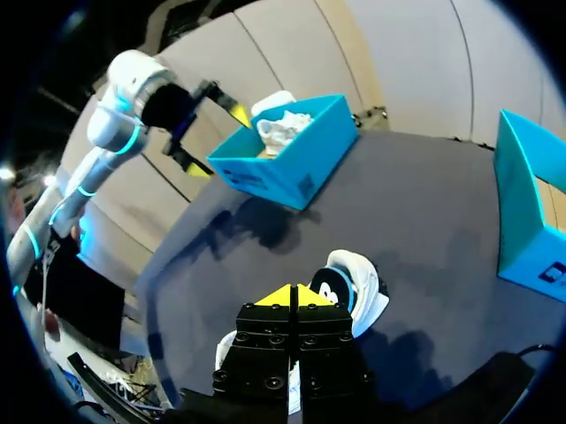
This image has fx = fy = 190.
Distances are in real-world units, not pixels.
- Please determine how far apart the point at (350, 276) and the point at (331, 281) are. No need to be exact.
- ~2cm.
- How far off is the point at (314, 245) from whoever took this picture? No need to be exact.
- ~34cm.
- Tell me how far into the scene the point at (350, 276) sits, measured from the camera. No need to be exact.
- ~17cm.
